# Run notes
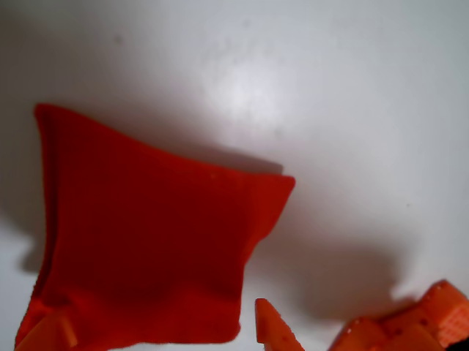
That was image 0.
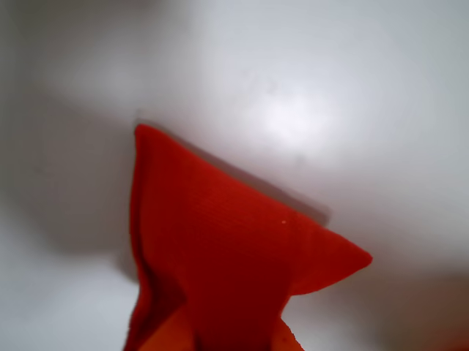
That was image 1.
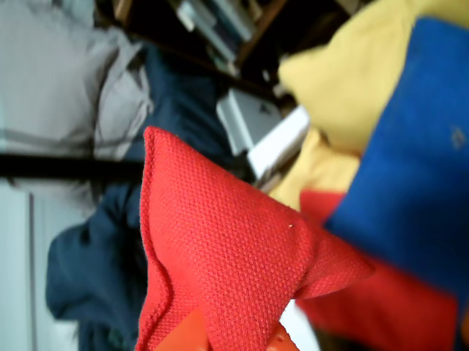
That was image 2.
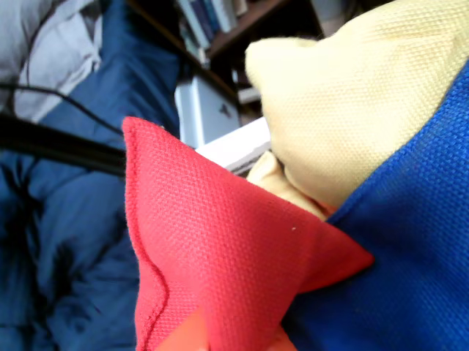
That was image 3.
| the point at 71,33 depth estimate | 46.0cm. |
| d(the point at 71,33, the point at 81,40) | 2.6cm. |
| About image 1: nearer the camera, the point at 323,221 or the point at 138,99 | The point at 138,99. |
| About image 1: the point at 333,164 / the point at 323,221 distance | 3.2cm. |
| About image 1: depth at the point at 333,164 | 11.9cm. |
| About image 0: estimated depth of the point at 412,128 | 13.2cm. |
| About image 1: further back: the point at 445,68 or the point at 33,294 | The point at 33,294. |
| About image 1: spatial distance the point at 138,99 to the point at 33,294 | 12.2cm. |
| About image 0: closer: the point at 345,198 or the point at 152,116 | The point at 152,116. |
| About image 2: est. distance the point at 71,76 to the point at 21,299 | 79.9cm. |
